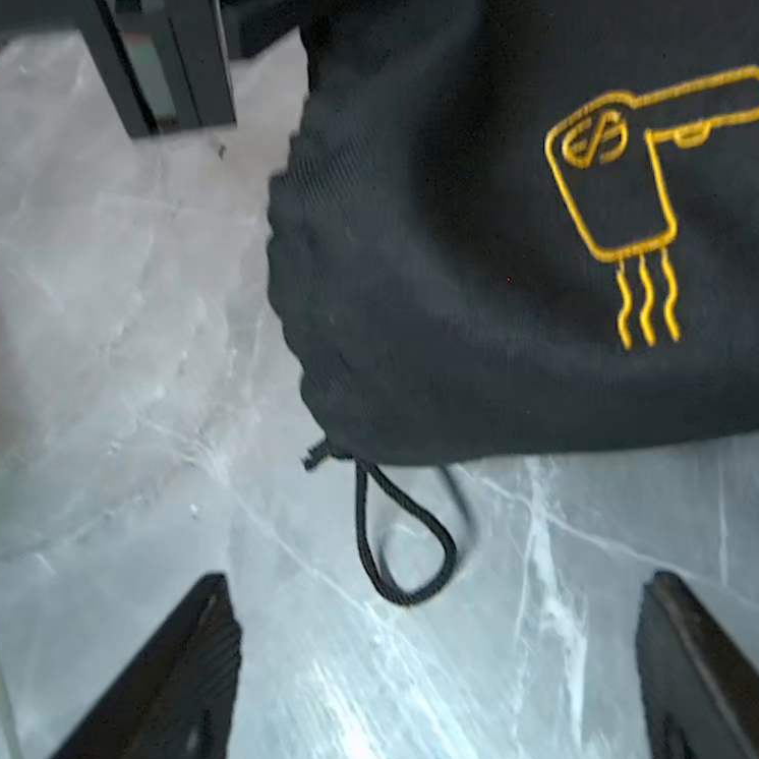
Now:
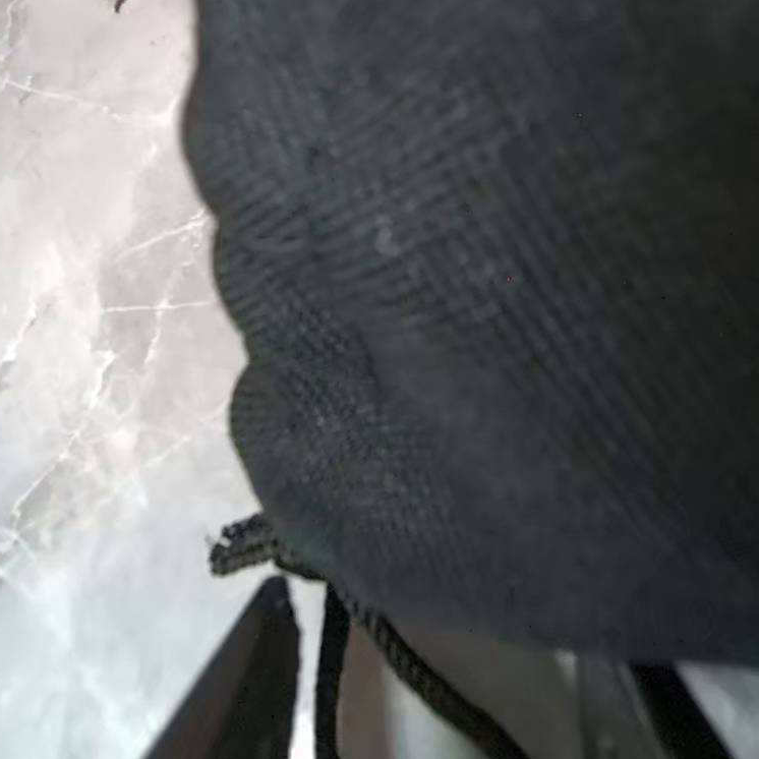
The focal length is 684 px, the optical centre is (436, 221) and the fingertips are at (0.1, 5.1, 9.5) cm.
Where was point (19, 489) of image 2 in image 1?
[197, 421]
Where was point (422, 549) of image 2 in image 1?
[376, 423]
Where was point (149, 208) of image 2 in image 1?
[248, 273]
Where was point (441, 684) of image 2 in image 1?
[401, 493]
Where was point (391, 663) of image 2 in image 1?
[380, 486]
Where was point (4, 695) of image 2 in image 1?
[201, 512]
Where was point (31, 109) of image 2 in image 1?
[178, 221]
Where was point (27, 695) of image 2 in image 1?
[212, 511]
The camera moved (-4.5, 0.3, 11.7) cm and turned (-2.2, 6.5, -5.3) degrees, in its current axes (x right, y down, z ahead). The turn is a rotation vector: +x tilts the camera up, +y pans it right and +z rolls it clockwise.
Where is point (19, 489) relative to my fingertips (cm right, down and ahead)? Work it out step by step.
In image 1: (197, 421)
Lens distortion: small
Without the rotation = (197, 421) rotated by (2.2, -6.5, 5.3) degrees = (92, 375)
Parallax in y = 375 − 489 = -114 px
Pixels from centre = 375 − 221 = 154 px
Depth = (focal length × move down − pixels from centre × move ahead) ÷ parallax = (684 × 0.3 − 154 × 11.7) ÷ (-114) = (205.2 − 1801.8) ÷ (-114) = -1596.6 ÷ (-114) = 14.0 cm
Right of the camera ≈ -8.5 cm
Down from the camera ≈ 5.1 cm
From the fingertips = (right, down, depth) − fingertips = (-8.5, 5.1, 14.0) − (0.1, 5.1, 9.5) = (-8.6, 0.0, 4.5) cm
Between the fingers? no
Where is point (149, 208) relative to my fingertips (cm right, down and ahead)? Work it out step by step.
In image 1: (248, 273)
Lens distortion: small, but non-square pixels can throw off triangulation
Depth ≈ 15.5 cm
Right of the camera = (x − centre x) × depth ÷ focal length = (149 − 436) × 15.5 ÷ 684 = -6.5 cm
Down from the camera = (y − centre y) × depth ÷ focal length = (208 − 221) × 15.5 ÷ 684 = -0.3 cm
From the fingertips = (right, down, depth) − fingertips = (-6.5, -0.3, 15.5) − (0.1, 5.1, 9.5) = (-6.6, -5.4, 6.0) cm
Between the fingers? no
